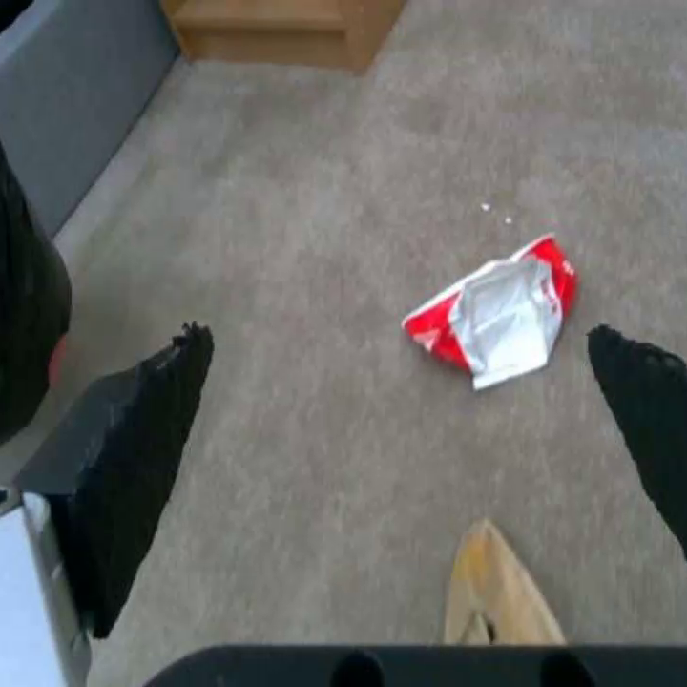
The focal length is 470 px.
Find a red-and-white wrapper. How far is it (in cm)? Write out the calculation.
Pixel: (492, 325)
Edges: (444, 359), (576, 276)
Size in pixels = √((576 - 444)² + (359 - 276)²) = 156 px
Actual size ≈ 13.3 cm
Depth = focal length × actual size / size in pixels = 470 × 13.3 / 156 = 40.1 cm
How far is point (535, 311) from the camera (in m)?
0.414
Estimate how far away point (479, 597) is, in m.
0.332
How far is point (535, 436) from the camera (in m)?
0.395
